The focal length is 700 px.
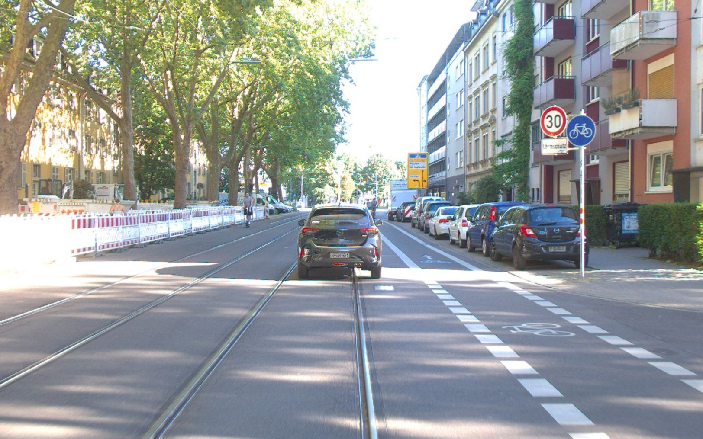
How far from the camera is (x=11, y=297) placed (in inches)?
423

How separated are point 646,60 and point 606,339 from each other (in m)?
19.7

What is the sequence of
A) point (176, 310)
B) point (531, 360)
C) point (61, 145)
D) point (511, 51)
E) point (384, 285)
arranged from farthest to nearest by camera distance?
point (61, 145) → point (511, 51) → point (384, 285) → point (176, 310) → point (531, 360)

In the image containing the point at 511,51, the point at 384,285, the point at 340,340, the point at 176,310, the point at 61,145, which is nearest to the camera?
the point at 340,340

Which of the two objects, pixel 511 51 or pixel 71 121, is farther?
pixel 71 121

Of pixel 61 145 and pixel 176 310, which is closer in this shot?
pixel 176 310

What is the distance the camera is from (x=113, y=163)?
218ft

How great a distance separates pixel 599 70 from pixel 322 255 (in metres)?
18.6

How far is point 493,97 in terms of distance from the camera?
5169cm

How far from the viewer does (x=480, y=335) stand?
26.2 feet

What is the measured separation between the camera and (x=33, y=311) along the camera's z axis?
974 centimetres

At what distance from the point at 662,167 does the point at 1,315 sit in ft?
69.0

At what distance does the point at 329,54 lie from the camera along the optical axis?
5637 centimetres

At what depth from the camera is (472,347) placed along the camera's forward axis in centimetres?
724

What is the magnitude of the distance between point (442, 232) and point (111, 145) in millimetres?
45236

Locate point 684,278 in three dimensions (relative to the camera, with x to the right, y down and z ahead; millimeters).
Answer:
(6376, 1083, 13259)

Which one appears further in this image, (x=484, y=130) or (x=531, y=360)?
(x=484, y=130)

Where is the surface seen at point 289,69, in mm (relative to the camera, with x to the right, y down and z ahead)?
(-4851, -11173, 54537)

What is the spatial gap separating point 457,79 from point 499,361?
6421 cm

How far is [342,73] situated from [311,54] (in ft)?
10.6

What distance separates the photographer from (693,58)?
69.9 feet

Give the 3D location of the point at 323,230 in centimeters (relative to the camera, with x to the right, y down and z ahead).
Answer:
(-53, 20, 1326)

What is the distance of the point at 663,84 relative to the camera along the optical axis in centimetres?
2343
